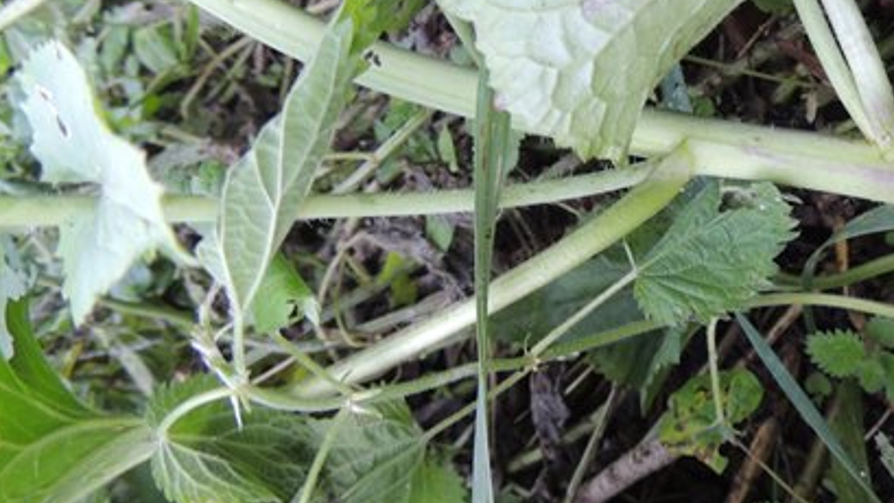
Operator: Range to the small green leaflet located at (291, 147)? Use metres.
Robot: 0.335 m
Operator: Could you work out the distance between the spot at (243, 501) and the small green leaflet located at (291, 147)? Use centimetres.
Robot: 10.3 cm
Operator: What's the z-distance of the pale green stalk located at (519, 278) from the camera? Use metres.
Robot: 0.388 m
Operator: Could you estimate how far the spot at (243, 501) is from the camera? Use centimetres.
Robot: 39.5 cm
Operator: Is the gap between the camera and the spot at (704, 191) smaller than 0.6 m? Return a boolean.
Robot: True
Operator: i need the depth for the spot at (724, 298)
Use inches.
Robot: 15.3 in
